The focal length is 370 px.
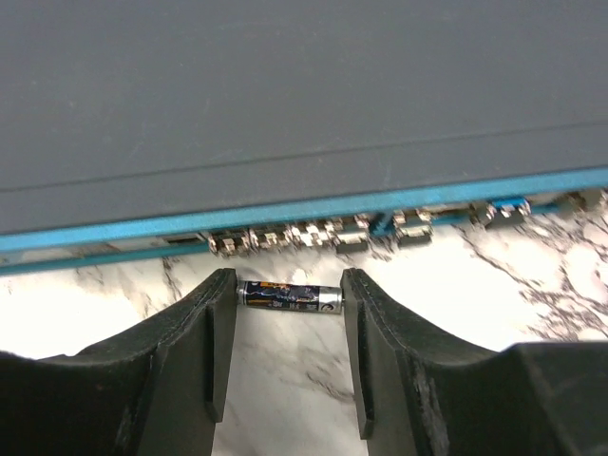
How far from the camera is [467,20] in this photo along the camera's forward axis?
137 mm

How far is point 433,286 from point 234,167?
0.092m

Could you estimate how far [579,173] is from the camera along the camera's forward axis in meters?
0.120

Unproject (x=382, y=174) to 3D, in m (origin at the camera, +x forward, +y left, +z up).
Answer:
(0.121, -0.025, 0.018)

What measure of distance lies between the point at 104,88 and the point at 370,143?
9.7 centimetres

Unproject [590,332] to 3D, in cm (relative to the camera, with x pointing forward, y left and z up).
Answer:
(14.6, -11.3, -4.0)

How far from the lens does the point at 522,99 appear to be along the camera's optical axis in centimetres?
12.7

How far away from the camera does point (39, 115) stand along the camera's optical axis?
0.130 meters

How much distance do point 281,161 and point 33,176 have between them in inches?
3.30

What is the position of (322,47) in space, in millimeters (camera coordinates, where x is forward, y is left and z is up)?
(135, -6, 66)

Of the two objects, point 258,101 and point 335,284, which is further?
point 335,284

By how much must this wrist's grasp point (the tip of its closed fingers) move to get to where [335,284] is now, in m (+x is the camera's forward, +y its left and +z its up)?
(0.005, -0.018, -0.003)

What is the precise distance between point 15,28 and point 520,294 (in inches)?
8.78

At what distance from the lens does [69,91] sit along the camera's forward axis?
133 mm

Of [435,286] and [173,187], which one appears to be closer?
[173,187]

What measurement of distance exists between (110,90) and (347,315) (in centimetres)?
11.9

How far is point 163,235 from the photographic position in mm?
121

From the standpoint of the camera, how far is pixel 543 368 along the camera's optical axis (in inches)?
1.27

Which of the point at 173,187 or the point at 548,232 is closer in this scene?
the point at 173,187

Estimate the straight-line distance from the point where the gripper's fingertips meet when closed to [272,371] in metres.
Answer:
0.037

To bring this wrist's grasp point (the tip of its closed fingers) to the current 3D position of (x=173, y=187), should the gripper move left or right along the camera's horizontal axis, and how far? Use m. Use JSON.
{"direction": "left", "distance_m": 0.037}

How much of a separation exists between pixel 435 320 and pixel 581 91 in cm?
9.7

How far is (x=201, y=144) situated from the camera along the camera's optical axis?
4.95 inches

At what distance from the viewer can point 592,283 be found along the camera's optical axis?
0.151 meters

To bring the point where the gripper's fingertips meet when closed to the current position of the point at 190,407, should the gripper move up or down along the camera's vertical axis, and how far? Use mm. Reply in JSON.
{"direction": "down", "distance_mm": 21}
